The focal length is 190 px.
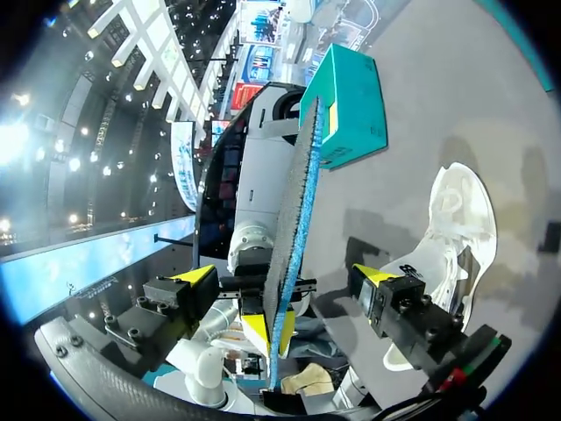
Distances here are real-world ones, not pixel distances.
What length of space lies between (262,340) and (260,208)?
99.23 inches

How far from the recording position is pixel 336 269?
0.593 metres

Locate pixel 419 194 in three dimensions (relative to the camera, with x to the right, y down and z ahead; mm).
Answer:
(252, -14, 281)

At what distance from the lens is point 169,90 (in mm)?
5013

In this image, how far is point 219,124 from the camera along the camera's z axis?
607.6cm

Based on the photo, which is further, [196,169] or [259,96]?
[196,169]

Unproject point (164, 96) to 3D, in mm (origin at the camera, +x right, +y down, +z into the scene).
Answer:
(-4226, -3702, 4763)

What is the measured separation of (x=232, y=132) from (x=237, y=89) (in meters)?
4.665

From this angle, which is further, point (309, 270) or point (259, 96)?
point (259, 96)

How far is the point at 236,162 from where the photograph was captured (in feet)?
8.682

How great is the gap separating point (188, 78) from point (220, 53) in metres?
1.838

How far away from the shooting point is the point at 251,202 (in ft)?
8.495

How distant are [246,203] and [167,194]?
4.883 meters

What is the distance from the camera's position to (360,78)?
1.210 feet

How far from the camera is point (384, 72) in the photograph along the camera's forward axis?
354mm

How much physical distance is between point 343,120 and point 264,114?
259.2 cm

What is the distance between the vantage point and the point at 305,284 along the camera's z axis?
0.207m

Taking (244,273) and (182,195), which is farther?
(182,195)

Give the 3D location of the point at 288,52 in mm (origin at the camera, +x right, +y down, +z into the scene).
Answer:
(149, -5021, 4749)

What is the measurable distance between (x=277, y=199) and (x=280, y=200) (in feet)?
0.131

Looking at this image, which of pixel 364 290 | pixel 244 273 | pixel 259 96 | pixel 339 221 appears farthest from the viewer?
pixel 259 96

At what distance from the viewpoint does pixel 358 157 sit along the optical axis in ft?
1.687

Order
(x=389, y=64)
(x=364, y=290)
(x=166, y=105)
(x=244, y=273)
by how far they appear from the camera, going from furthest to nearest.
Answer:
(x=166, y=105)
(x=389, y=64)
(x=244, y=273)
(x=364, y=290)
